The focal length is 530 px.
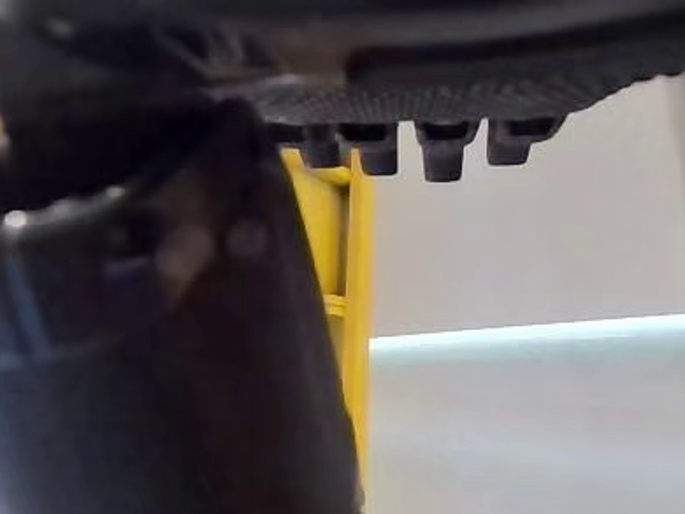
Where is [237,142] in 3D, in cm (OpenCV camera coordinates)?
(-1.0, -1.1, 5.1)

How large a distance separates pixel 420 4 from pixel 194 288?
3.3 cm

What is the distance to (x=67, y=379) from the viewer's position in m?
0.046

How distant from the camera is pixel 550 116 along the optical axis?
0.302 ft

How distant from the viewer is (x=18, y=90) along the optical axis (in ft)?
0.152

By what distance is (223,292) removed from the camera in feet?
0.169

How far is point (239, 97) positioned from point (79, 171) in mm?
16

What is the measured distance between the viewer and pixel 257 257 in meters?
0.054

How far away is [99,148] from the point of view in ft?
0.154

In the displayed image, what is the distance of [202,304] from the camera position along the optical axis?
0.050 meters

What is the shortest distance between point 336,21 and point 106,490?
0.151 ft

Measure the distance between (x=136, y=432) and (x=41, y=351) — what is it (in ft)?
0.036

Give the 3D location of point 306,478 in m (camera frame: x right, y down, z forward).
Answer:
(-0.004, 0.024, 0.061)

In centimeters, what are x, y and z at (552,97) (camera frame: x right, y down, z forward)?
(3.4, -2.6, 8.3)

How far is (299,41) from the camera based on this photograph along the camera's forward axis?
0.145 feet

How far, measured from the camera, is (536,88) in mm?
78

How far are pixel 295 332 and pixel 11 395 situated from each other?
26 millimetres
